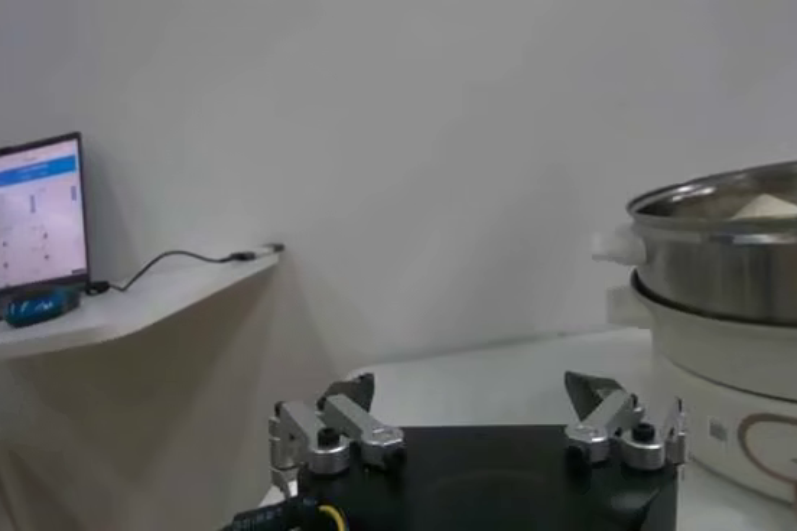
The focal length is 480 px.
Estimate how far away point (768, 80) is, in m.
0.622
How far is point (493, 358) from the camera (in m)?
0.719
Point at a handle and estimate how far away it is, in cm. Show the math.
Pixel: (620, 247)
Endpoints: (592, 246), (644, 246)
Size in pixels = 644 - 592 = 52 px
Physical size ≈ 4.5 cm
Distance from the camera = focal length · physical size / size in pixels = 480 · 4.5 / 52 = 41.5 cm
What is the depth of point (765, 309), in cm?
31.0
